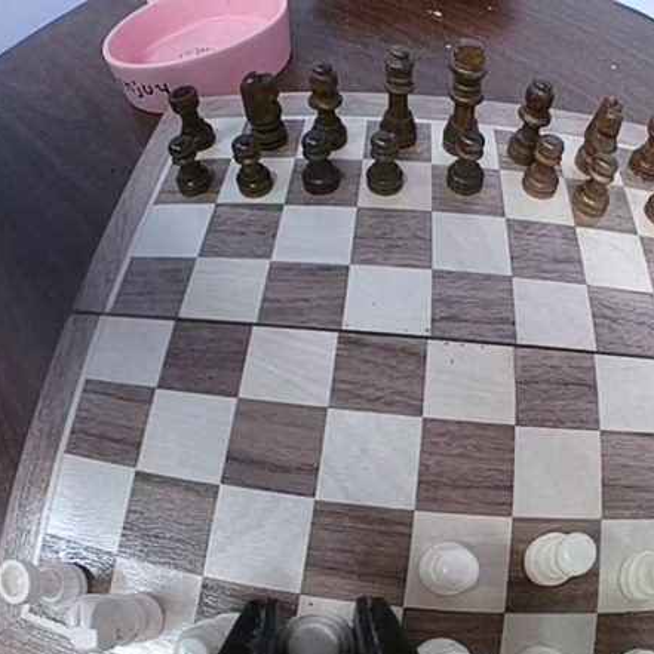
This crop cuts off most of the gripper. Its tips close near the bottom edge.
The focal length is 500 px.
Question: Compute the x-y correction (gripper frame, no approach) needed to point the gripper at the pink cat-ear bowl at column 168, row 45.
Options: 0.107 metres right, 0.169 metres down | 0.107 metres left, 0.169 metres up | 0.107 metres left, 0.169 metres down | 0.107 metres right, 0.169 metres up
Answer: 0.107 metres left, 0.169 metres up

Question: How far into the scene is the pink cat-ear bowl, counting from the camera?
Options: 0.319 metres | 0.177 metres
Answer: 0.319 metres

